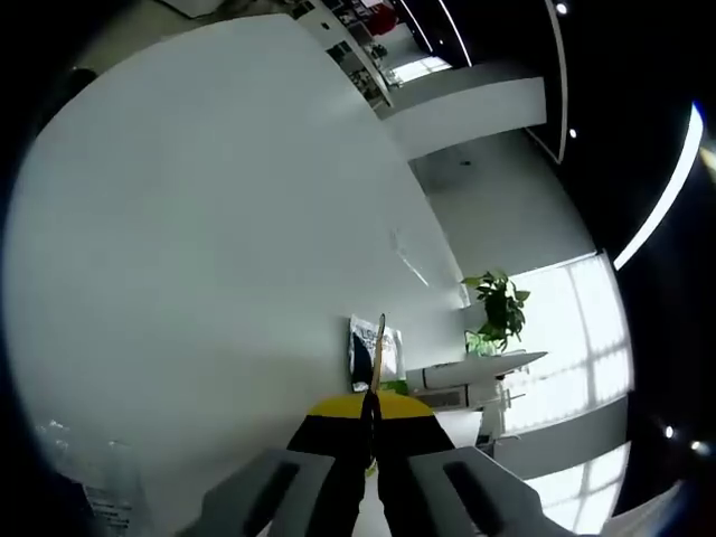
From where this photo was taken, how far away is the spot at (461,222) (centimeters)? 260.2 cm
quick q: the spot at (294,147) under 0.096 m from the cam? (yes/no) No
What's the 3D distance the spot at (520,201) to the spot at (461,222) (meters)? 0.826 m
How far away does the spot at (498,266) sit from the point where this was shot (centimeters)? 230.0 cm
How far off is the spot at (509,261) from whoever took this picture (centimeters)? 225.2 cm
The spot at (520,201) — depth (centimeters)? 229.8 cm
